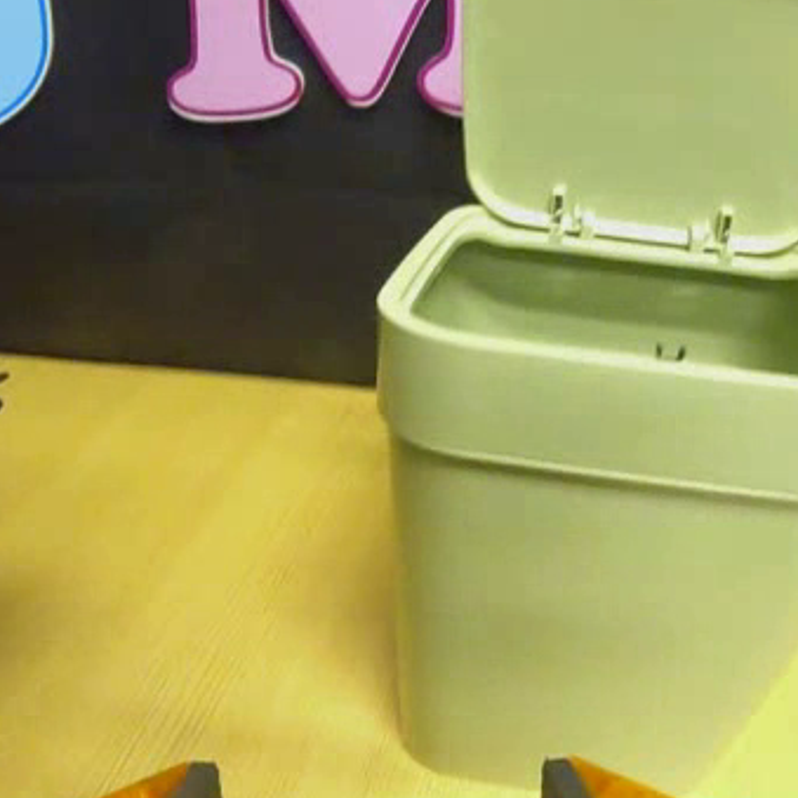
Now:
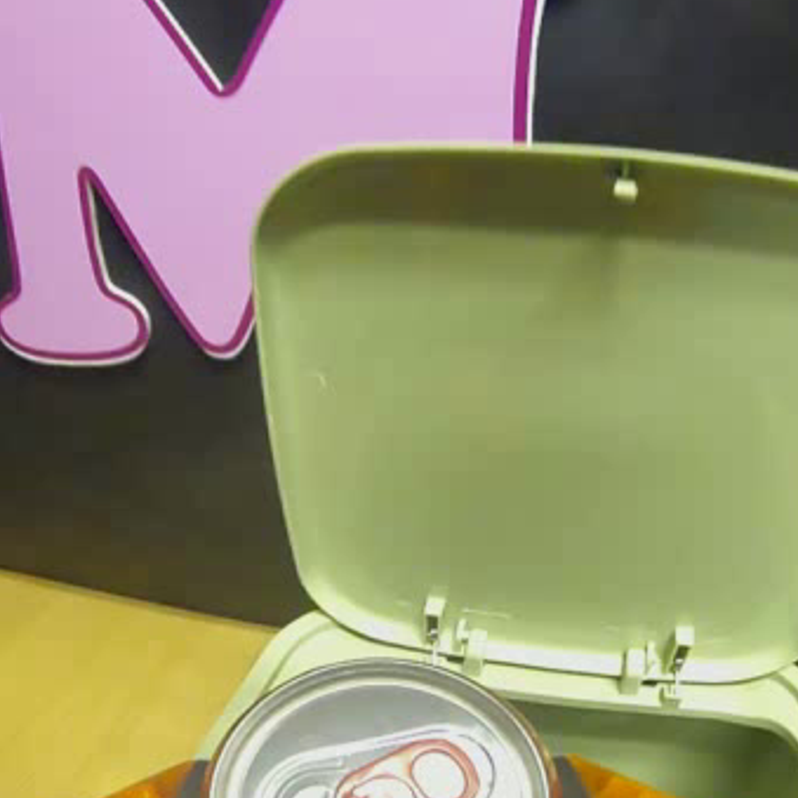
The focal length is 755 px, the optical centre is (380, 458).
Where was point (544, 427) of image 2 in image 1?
[625, 67]
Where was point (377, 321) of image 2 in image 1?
[530, 6]
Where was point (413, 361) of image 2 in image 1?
[549, 28]
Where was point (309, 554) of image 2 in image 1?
[474, 165]
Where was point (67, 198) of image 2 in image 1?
out of view
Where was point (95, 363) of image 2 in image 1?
[251, 118]
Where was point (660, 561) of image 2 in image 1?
[704, 166]
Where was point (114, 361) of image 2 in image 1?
[268, 114]
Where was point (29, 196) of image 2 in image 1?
out of view
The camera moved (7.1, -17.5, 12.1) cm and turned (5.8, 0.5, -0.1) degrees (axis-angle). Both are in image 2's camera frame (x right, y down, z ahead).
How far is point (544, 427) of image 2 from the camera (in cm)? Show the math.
Match in image 1: (625, 67)
Lens distortion: too large to triangulate
Depth ≈ 21.0 cm
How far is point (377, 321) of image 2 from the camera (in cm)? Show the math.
Match in image 1: (530, 6)
Lens distortion: too large to triangulate
Depth ≈ 20.3 cm
